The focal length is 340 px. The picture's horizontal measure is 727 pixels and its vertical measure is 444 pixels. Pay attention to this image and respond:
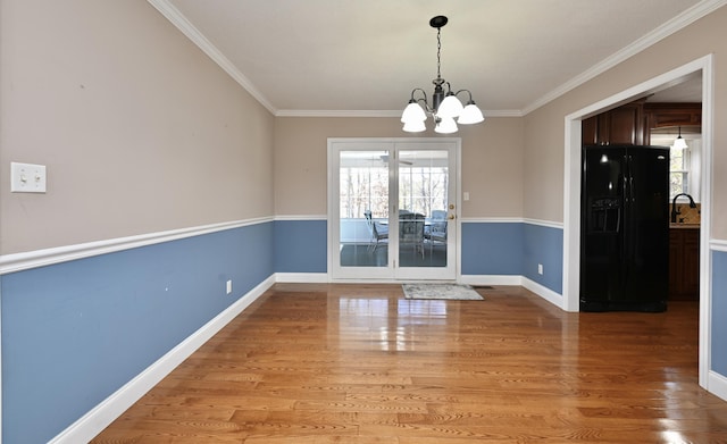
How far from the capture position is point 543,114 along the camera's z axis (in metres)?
4.06

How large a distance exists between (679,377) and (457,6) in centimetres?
277

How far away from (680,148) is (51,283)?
20.8 ft

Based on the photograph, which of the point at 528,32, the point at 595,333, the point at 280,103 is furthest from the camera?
the point at 280,103

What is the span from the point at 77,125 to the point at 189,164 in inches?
36.4

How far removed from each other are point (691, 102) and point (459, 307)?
3707 millimetres

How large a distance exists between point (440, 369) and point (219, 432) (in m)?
1.37

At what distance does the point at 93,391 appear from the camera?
1631mm

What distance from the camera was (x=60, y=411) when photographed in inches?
57.5

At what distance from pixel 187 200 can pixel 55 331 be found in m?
1.18

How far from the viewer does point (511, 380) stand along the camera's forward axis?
2162 mm

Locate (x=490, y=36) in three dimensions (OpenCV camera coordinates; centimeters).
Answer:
(95, -138, 256)

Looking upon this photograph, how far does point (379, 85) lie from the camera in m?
3.58

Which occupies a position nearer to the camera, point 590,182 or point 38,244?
point 38,244

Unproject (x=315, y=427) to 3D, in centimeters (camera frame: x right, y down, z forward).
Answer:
(-24, 102, 171)

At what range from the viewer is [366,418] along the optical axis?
1.78 metres

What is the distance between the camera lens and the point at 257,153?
393cm

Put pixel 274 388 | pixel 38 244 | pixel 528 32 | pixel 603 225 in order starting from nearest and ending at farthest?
pixel 38 244 < pixel 274 388 < pixel 528 32 < pixel 603 225

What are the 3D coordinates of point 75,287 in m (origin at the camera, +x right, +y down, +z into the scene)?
(-1.28, 0.29, 1.52)

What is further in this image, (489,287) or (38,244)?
(489,287)

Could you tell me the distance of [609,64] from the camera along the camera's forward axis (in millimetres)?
2947

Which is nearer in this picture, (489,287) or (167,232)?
(167,232)

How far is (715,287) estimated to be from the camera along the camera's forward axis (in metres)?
2.05
